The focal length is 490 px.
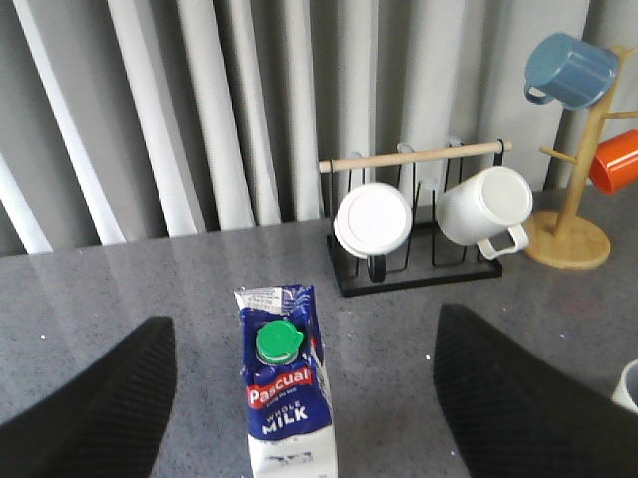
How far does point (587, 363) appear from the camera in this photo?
1.836ft

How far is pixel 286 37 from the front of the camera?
64.3 cm

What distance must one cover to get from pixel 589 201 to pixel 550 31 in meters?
0.293

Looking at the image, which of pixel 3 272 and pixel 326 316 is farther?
pixel 3 272

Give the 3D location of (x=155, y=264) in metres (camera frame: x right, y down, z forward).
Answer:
(-0.249, 0.071, 0.741)

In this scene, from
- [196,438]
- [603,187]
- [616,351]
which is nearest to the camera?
[196,438]

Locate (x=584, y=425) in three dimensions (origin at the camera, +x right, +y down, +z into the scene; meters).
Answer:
(0.037, 0.029, 0.068)

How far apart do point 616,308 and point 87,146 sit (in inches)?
28.85

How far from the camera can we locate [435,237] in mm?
751

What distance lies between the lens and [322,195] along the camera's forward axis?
0.807 metres

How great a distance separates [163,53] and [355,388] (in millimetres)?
487

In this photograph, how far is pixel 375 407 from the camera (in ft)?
1.734

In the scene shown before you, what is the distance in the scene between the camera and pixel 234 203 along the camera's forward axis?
0.781 metres

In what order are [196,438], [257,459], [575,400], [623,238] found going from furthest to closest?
[623,238], [196,438], [257,459], [575,400]

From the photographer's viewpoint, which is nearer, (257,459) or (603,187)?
(257,459)

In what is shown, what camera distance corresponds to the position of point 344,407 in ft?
1.742

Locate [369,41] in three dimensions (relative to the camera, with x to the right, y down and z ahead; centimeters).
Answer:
(6.6, -23.2, 64.8)

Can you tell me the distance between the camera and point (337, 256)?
72.6 cm

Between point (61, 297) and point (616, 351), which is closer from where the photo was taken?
point (616, 351)

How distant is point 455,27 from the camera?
0.656 metres

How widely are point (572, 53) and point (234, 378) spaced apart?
21.16 inches

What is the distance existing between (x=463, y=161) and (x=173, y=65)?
426 mm

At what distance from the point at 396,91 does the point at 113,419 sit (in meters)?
0.713
